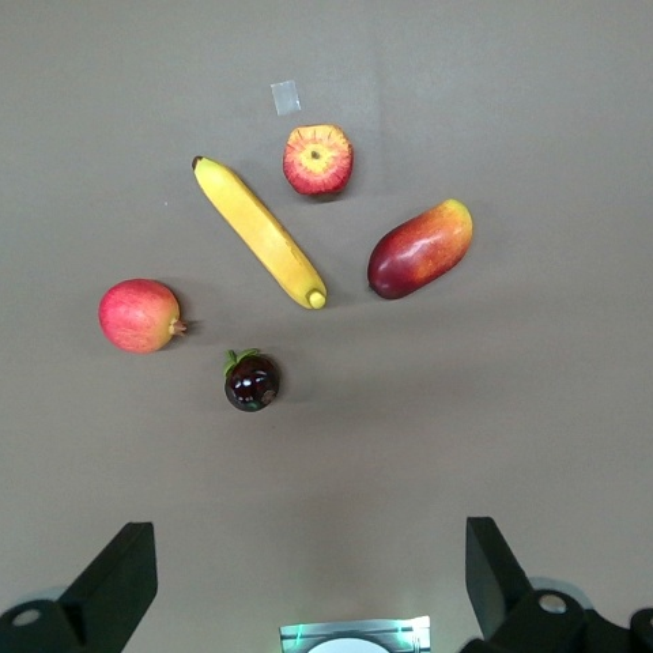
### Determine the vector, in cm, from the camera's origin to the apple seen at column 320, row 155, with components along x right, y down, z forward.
(-2.4, -16.2, 48.3)

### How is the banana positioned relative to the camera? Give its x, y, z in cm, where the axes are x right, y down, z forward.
(-11.8, -13.8, 51.4)

